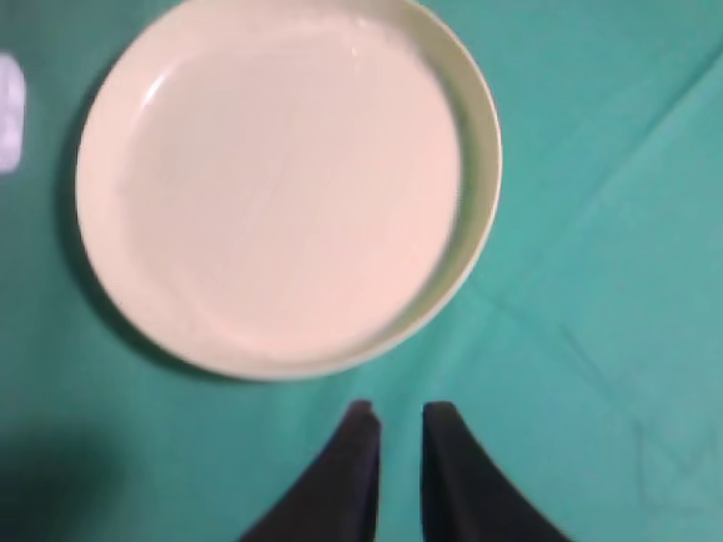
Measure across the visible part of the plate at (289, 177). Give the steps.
Physical span ≈ 20.1 cm
Edge pixels: (75, 182), (500, 182)
Apparent span = 500 - 75 = 425 px
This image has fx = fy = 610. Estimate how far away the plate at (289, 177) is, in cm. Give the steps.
Depth = focal length * physical span / apparent span = 610 * 20.1 / 425 = 28.8 cm
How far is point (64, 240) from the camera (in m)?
0.298
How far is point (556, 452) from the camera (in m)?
0.269
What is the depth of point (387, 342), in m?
0.274
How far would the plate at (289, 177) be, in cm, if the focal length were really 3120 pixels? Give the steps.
Depth = focal length * physical span / apparent span = 3120 * 20.1 / 425 = 147.6 cm
